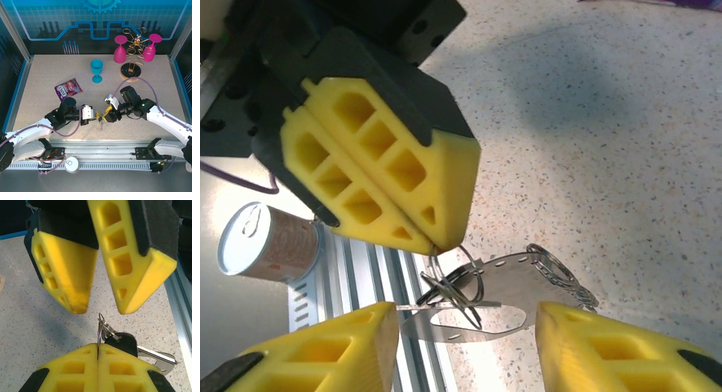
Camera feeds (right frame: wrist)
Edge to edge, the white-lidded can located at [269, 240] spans 72 millimeters.
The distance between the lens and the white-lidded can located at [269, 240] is 296 millimeters.
